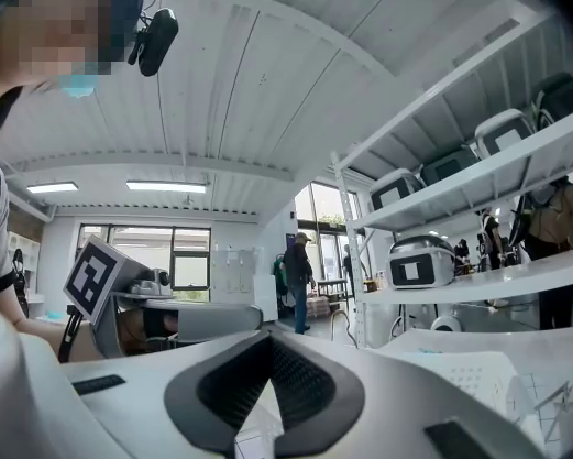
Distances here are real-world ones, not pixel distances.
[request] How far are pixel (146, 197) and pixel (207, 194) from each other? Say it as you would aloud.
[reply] one hundred thirty-two centimetres
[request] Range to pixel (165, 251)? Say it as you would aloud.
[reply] three hundred twenty-four centimetres
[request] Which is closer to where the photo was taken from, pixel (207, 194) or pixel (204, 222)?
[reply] pixel (207, 194)
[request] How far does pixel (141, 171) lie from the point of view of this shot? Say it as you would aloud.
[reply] two hundred three centimetres
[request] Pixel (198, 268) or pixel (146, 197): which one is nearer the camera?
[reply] pixel (146, 197)
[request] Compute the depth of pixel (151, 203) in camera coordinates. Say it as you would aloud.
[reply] two hundred ninety-four centimetres
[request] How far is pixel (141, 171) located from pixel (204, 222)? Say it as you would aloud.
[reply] one hundred ninety-three centimetres
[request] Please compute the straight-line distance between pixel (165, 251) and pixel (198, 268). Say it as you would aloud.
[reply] eighty-eight centimetres
